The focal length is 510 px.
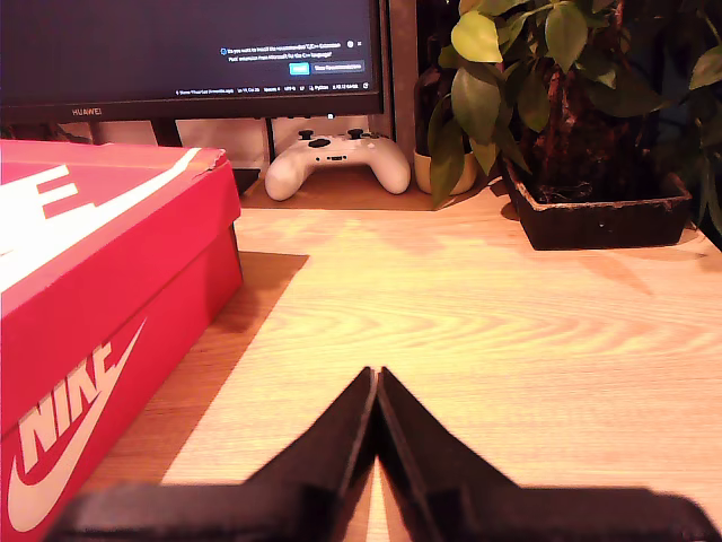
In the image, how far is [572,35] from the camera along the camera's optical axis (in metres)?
0.331

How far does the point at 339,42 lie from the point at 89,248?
0.821 feet

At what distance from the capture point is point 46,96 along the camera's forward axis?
477mm

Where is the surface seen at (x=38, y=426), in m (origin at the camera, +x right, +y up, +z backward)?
(-0.147, -0.069, -0.230)

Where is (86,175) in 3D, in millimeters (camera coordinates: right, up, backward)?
(-186, 63, -341)

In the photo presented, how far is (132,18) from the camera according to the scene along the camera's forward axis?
426 millimetres

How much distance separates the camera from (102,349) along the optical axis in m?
0.264

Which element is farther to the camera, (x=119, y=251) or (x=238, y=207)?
(x=238, y=207)

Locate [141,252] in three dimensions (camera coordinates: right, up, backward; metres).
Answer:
(-0.125, 0.010, -0.284)

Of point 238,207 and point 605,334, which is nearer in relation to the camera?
point 605,334

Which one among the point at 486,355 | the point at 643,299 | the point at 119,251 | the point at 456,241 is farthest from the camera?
the point at 456,241

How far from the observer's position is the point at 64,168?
1.161 feet

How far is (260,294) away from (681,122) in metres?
0.386

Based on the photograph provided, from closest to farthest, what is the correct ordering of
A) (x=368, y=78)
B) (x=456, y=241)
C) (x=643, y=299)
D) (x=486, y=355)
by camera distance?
(x=486, y=355) < (x=643, y=299) < (x=368, y=78) < (x=456, y=241)

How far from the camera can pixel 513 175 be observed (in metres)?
0.461

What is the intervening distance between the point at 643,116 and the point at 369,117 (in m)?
0.262

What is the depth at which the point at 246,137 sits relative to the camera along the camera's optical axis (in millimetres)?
630

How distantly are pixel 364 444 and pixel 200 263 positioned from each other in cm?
27.4

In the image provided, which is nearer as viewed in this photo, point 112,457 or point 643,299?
point 112,457

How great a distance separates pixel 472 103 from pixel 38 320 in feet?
1.042

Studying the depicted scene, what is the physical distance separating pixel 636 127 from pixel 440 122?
0.171 m

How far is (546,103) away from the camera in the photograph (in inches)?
15.91

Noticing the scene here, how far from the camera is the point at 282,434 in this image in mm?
285
